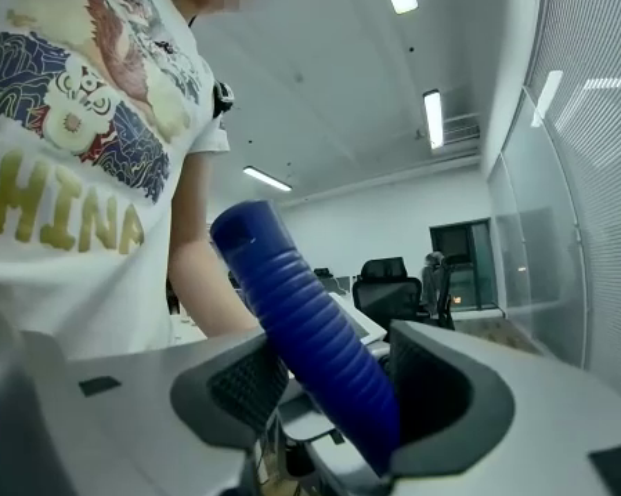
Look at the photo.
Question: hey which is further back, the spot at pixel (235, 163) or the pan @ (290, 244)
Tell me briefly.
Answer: This photo doesn't show any pan.

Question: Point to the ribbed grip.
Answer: (313, 344)

